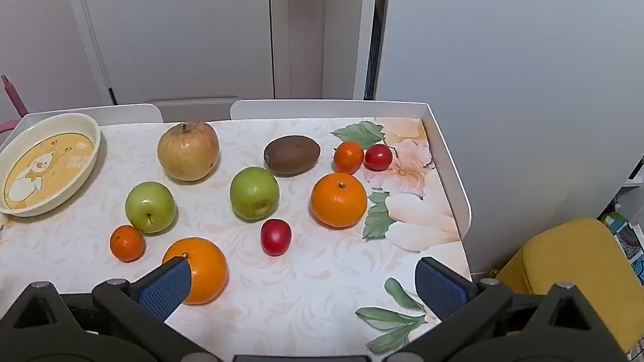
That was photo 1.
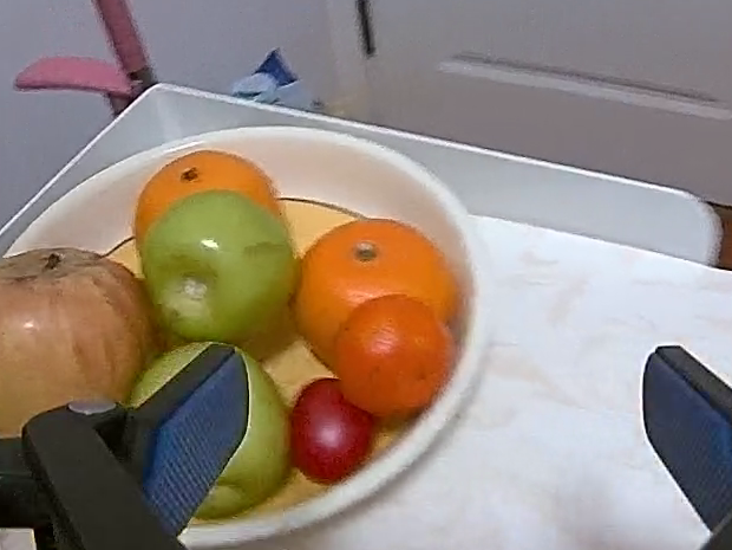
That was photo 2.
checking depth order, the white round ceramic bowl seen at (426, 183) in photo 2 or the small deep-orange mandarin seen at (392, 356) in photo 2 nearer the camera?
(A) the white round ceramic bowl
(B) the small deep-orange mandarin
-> (B) the small deep-orange mandarin
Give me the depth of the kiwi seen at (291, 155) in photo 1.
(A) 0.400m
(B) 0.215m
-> (A) 0.400m
